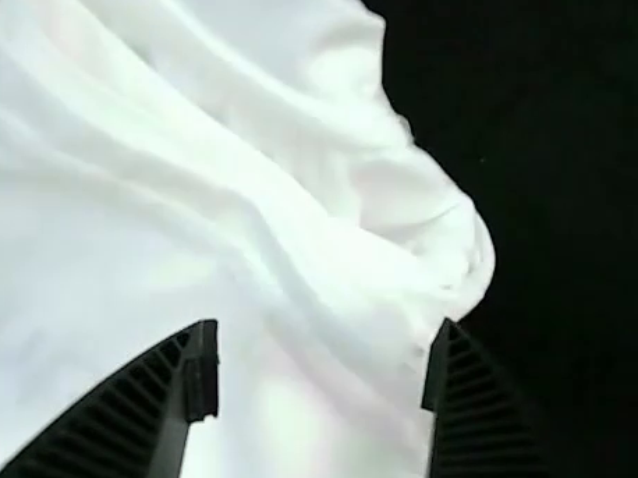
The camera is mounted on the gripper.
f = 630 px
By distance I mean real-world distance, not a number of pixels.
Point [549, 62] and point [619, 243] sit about 4.2 cm from each other.
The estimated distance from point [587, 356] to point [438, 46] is 7.8 cm.
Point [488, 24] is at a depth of 13.2 cm.
